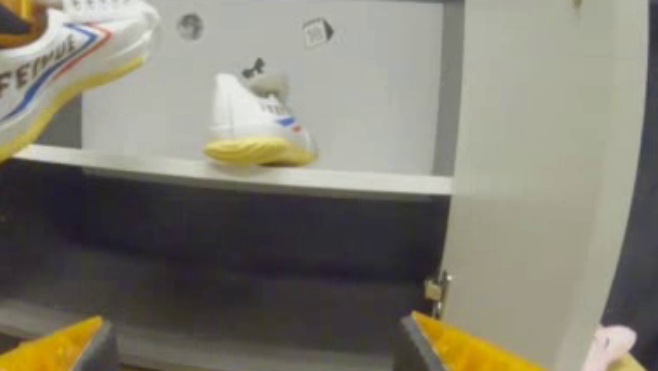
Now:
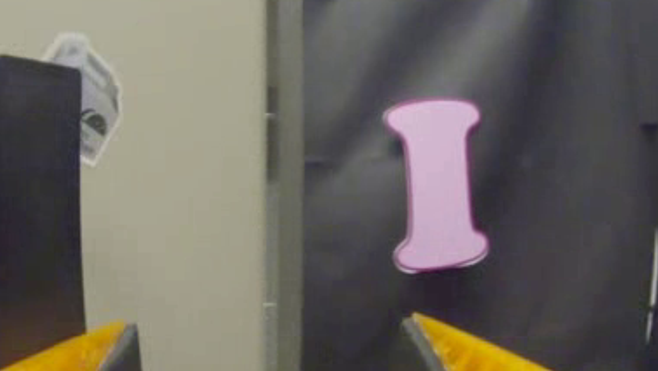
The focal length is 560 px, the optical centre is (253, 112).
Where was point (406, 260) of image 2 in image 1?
hidden
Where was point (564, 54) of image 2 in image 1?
out of view
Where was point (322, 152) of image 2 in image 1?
hidden
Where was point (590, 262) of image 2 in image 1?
out of view
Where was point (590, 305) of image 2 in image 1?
out of view
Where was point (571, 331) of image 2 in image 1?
out of view
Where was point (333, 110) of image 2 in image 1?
out of view
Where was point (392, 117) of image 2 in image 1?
out of view
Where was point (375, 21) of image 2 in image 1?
out of view
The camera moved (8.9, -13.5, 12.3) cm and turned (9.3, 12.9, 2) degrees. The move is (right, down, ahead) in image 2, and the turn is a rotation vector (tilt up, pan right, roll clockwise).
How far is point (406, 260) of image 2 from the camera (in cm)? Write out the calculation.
Match in image 1: hidden, so can't triangulate
Estimated depth ~ 84.7 cm
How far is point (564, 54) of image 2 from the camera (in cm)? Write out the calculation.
Match in image 1: out of view, so can't triangulate
Estimated depth ~ 92.8 cm
